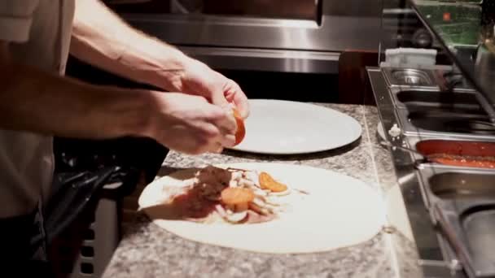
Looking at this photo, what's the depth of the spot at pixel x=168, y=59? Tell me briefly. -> That's 1.58 m.
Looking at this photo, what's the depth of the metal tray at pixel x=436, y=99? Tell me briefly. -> That's 1.63 m.
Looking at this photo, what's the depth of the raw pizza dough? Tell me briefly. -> That's 1.32 m.
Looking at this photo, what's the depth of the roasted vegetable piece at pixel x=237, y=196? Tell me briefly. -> That's 1.36 m.
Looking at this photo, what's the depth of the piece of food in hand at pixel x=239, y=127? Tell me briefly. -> That's 1.45 m.
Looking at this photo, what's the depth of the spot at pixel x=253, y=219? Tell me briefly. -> That's 1.33 m.
